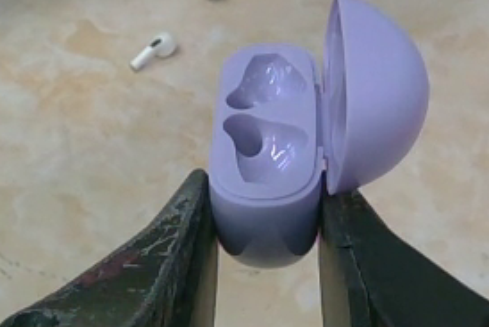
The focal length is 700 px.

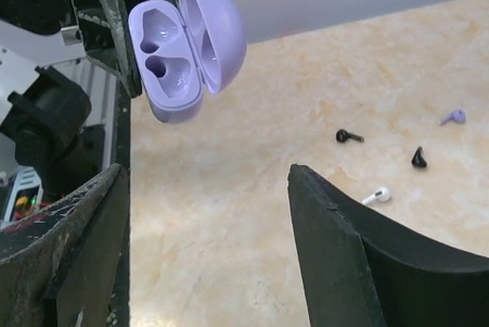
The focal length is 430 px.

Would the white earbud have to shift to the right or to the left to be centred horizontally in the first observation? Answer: Right
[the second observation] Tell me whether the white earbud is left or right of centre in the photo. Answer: Right
